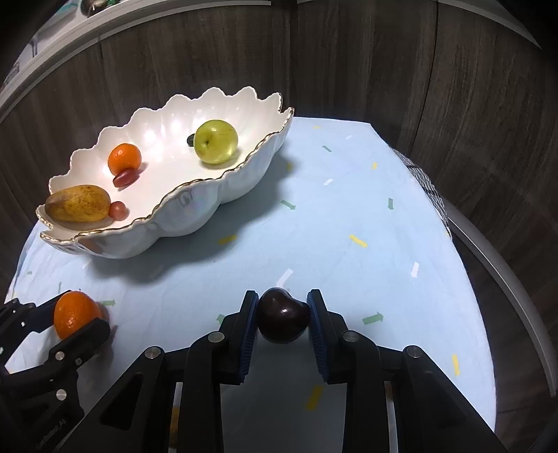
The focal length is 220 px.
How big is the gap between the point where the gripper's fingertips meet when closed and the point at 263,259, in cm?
3.3

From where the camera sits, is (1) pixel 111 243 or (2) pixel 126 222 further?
(2) pixel 126 222

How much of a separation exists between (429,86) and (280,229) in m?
0.298

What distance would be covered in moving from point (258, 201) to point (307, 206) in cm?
4.3

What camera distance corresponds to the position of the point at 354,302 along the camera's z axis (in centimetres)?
12.4

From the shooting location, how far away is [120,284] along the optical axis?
0.134m

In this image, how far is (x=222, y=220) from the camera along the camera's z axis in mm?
174

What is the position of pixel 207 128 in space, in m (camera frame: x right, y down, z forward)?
(-0.074, -0.111, 0.185)

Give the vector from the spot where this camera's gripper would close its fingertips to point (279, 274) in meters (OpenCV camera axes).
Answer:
(-0.003, -0.014, 0.012)

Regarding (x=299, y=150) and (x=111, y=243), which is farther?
(x=299, y=150)

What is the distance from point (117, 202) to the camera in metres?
0.165

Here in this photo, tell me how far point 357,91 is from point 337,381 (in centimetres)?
43.0

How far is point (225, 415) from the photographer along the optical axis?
84 mm

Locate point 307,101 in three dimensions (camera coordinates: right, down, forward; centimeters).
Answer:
(6.3, -34.5, 45.2)

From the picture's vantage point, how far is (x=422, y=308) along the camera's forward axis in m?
0.116

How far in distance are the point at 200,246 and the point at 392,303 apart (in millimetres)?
143

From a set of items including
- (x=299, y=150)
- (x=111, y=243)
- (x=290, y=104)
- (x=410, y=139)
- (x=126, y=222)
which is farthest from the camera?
(x=290, y=104)

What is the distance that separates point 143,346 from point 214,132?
0.193 metres

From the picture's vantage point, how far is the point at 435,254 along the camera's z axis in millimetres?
139

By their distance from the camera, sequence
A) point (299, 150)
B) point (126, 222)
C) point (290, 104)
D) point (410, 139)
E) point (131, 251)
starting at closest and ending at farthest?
point (131, 251), point (126, 222), point (299, 150), point (410, 139), point (290, 104)

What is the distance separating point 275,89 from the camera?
0.470 metres

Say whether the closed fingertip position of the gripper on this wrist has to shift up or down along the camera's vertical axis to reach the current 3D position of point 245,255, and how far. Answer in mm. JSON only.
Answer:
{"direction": "up", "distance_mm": 25}

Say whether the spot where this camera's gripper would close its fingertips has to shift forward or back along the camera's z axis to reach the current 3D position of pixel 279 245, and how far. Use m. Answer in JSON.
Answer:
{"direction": "forward", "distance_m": 0.026}

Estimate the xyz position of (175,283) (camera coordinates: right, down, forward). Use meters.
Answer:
(-0.075, 0.031, 0.137)

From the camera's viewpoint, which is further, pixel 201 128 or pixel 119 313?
pixel 201 128

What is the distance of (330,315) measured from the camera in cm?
9.4

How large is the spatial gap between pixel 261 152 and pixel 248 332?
101mm
